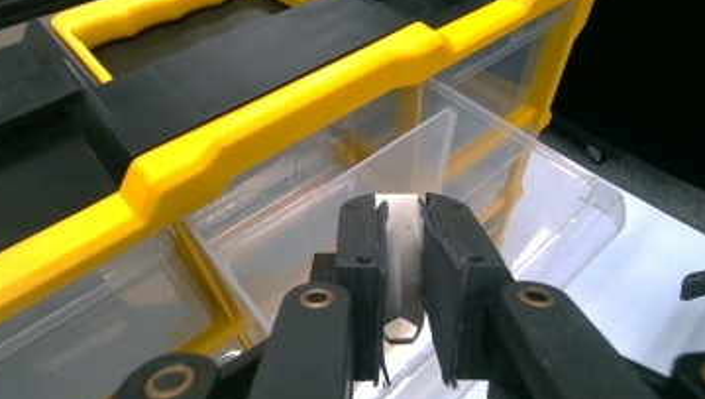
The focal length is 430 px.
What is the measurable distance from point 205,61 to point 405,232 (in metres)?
0.116

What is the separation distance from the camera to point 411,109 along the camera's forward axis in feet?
0.662

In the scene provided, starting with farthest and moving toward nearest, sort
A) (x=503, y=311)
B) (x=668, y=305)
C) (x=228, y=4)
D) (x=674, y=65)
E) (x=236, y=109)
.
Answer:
(x=674, y=65)
(x=668, y=305)
(x=228, y=4)
(x=236, y=109)
(x=503, y=311)

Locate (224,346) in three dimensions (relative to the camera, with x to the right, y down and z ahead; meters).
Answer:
(-0.061, 0.070, 0.203)

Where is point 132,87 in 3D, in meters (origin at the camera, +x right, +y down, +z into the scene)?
(-0.080, -0.041, 0.156)

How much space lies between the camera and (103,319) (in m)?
0.150

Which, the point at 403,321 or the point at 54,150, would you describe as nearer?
the point at 403,321

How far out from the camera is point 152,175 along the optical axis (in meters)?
0.124

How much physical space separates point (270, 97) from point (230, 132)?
21 mm

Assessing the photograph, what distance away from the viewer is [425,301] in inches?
3.56

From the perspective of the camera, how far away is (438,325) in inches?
3.36

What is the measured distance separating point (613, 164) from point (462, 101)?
4.737 ft

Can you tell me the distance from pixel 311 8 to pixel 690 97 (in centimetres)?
123.7

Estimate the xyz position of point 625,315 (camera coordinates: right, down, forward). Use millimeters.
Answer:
(270, 115, 415)

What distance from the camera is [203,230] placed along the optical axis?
0.484 ft

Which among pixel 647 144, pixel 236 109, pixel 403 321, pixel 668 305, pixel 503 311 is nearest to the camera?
pixel 503 311

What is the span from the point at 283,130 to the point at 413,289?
8.1 centimetres

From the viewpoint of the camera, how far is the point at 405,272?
0.300 feet

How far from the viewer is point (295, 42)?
17.2 cm

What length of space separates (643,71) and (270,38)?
4.106 ft

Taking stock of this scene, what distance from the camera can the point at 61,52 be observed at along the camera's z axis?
180 mm

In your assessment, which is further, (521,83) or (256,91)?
(521,83)

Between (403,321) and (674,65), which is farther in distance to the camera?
(674,65)
